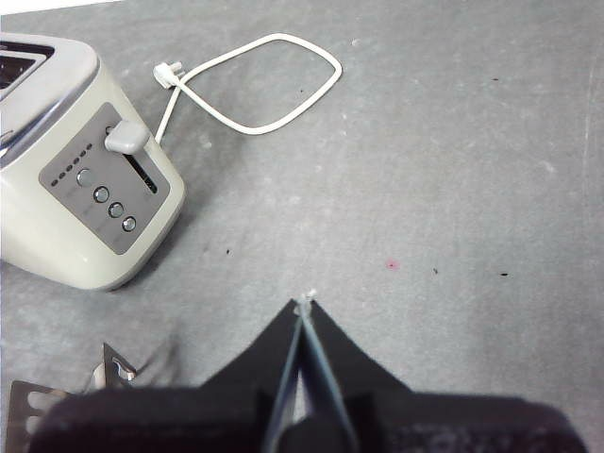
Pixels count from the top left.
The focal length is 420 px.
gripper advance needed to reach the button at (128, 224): 0.237m
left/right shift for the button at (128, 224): 0.159m to the left
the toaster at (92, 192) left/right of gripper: left
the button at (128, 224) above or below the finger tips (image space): above
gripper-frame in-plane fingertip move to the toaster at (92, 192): 0.171m to the left and 0.026m down
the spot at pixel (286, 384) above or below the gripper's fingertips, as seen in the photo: below
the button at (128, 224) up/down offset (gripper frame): 0.063m down
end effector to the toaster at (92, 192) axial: 0.210m
